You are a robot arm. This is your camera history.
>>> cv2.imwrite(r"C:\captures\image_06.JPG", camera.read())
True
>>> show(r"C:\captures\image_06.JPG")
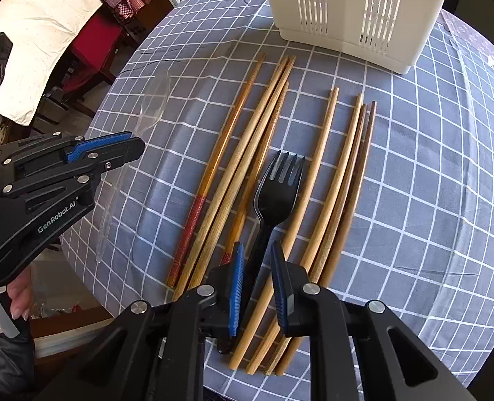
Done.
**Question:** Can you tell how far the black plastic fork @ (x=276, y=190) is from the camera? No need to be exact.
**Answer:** 14 centimeters

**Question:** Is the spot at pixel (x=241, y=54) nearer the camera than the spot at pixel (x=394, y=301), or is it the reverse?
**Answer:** The spot at pixel (x=394, y=301)

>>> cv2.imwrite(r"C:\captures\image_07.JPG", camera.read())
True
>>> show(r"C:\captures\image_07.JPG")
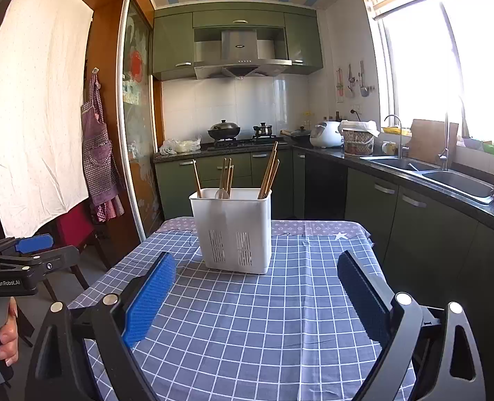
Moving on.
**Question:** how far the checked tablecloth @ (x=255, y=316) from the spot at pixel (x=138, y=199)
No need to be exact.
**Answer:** 139 centimeters

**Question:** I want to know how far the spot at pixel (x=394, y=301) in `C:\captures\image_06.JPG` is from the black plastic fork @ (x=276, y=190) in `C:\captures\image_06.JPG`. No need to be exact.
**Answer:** 12 centimeters

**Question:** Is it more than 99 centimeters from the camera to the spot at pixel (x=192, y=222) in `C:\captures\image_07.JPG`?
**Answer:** Nope

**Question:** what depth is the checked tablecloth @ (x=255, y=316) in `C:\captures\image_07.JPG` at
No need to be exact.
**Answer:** 30 centimeters

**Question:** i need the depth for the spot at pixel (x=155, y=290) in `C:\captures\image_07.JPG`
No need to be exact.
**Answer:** 9 centimeters

